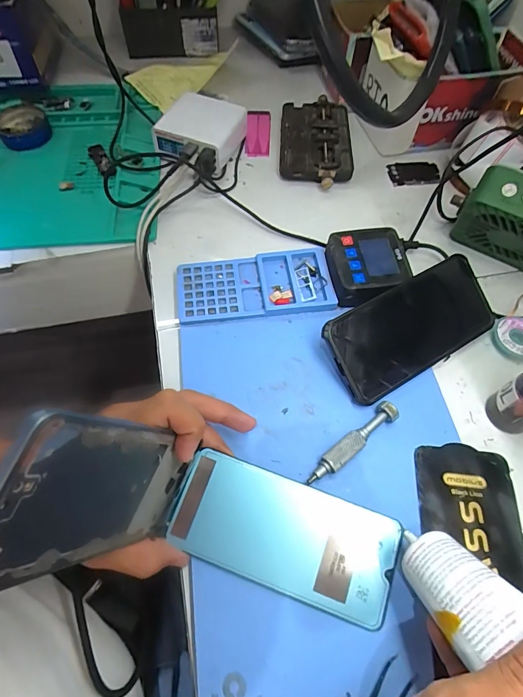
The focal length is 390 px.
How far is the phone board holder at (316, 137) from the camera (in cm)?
50.0
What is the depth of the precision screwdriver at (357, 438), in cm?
30.4
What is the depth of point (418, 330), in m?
0.343
